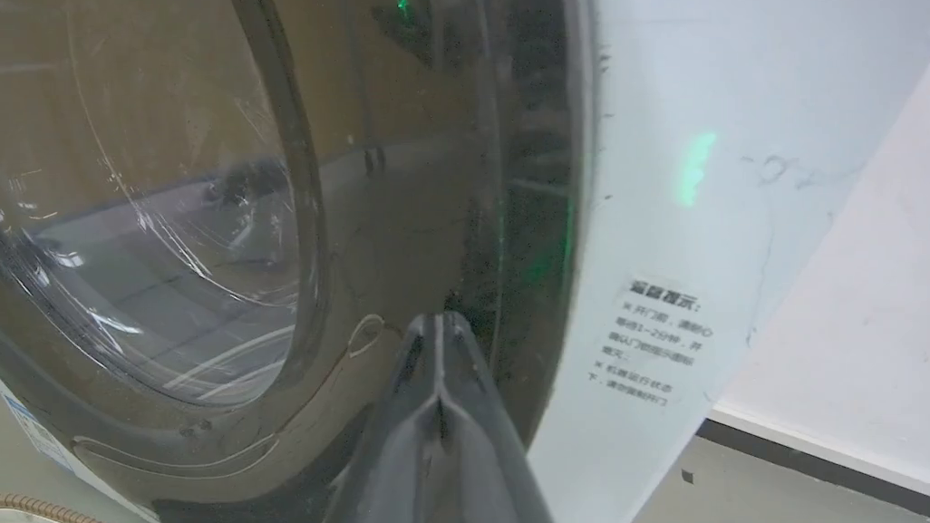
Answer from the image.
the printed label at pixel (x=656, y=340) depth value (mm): 166
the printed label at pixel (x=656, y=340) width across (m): 0.034
